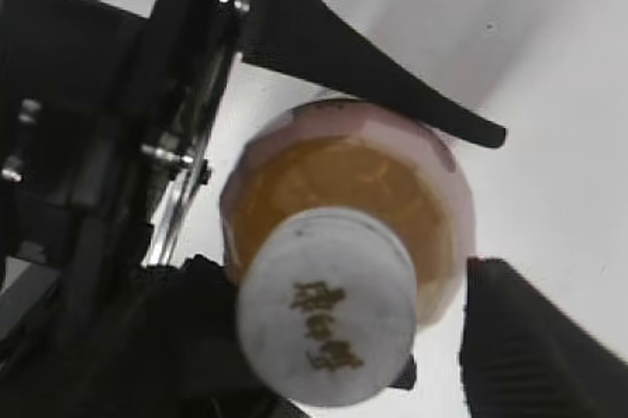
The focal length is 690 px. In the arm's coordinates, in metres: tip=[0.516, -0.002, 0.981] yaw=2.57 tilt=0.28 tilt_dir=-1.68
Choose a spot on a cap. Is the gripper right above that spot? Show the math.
Cap: pixel (327, 306)
Going straight down, the gripper lands at: (323, 315)
Gap right in the image ≈ 0.001 m
Gap up in the image ≈ 0.006 m
Image right, in the arm's axes = (cos(yaw), sin(yaw)) = (cos(2.57), sin(2.57)) = (-0.841, 0.541)
Image up, in the arm's axes = (-sin(yaw), cos(yaw)) = (-0.541, -0.841)
Move = gap right × image right + gap up × image up = 0.001 × (-0.841, 0.541) + 0.006 × (-0.541, -0.841) = (-0.004, -0.005) m
Goal = tip + move = (0.516, -0.002) + (-0.004, -0.005) = (0.512, -0.007) m
Length of the move = √((-0.004)² + (-0.005)²) = 0.006 m
Lined up (within 0.02 m)? 0.006 < 0.02, so yes
